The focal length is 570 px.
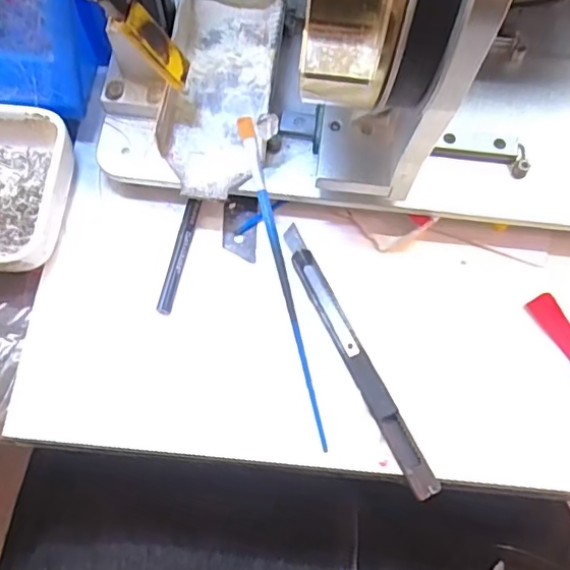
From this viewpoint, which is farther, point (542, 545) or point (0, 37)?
point (542, 545)

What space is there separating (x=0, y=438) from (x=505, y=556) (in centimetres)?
29.4

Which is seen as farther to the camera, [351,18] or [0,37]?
[0,37]

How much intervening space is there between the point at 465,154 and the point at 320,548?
24.7cm

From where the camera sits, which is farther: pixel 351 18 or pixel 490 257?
pixel 490 257

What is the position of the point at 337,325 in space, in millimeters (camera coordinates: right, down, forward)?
(25, 20, 275)

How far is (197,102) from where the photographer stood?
0.292 meters

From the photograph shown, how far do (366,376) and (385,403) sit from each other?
0.015 metres

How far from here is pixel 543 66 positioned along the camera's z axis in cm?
31.2

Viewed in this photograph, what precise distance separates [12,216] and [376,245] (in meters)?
0.183

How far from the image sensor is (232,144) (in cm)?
28.4

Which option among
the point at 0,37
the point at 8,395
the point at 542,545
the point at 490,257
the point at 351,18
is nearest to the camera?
the point at 351,18

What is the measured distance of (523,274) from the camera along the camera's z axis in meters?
0.288

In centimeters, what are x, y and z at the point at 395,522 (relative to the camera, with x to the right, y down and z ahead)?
(7.0, 15.1, 36.1)

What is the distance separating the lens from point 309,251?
0.287 metres

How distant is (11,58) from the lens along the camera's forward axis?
10.66 inches

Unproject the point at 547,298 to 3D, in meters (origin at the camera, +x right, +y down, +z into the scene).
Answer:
(0.127, 0.007, 0.274)

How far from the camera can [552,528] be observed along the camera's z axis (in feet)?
1.212

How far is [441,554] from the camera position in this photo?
35.2 cm

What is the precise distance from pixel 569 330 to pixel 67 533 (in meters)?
0.309

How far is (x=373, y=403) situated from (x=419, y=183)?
11.0 cm

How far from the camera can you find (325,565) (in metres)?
0.345

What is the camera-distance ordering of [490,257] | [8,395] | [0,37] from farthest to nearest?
[0,37], [490,257], [8,395]
